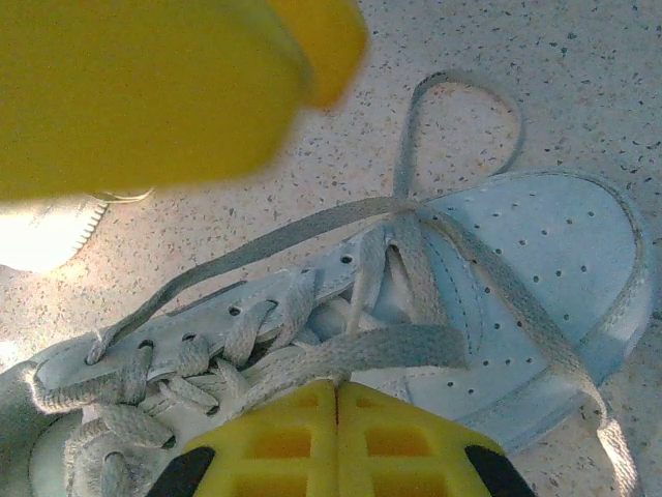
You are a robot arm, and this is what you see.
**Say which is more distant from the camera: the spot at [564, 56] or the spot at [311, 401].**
The spot at [564, 56]

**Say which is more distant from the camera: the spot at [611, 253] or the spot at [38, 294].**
The spot at [38, 294]

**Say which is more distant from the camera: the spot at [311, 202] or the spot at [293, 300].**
The spot at [311, 202]

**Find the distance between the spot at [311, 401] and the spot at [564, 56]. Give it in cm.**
21.6 cm

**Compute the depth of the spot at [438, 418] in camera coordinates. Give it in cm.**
7.2 cm

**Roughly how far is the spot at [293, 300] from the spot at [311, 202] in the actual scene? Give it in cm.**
12.4 cm

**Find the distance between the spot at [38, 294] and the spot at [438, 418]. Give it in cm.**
31.4 cm

